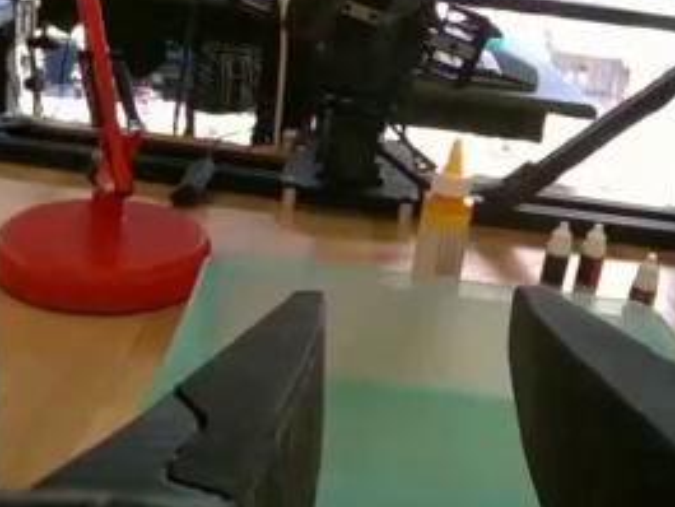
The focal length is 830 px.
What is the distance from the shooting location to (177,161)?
2.534 feet

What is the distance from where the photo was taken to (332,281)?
476 millimetres

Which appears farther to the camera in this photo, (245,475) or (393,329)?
(393,329)

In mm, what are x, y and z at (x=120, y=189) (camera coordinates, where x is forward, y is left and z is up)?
(562, 149, 44)

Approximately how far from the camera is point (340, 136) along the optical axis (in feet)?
2.471

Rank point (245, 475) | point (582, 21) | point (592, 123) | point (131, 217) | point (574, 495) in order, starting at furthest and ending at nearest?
point (582, 21) > point (592, 123) > point (131, 217) > point (574, 495) > point (245, 475)

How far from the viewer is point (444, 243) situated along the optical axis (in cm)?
57.9

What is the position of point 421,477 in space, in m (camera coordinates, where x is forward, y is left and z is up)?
(0.415, -0.041, -0.109)

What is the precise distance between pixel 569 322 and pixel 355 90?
2.150 ft

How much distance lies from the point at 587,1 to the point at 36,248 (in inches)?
122.11

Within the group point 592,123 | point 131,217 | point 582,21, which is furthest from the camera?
point 582,21

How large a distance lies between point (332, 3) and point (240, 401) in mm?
520

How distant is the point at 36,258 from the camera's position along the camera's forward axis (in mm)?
524

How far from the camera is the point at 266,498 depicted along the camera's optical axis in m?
0.068

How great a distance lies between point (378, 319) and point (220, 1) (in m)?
0.665

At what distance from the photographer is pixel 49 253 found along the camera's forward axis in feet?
1.747

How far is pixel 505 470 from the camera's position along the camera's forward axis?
0.430m

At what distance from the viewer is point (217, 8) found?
1.030m

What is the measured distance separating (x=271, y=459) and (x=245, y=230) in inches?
24.42

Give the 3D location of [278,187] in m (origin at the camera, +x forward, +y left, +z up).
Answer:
(0.762, 0.055, 0.062)

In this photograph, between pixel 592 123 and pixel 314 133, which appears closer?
pixel 592 123

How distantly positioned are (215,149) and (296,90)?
0.786 ft

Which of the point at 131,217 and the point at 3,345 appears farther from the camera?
the point at 131,217
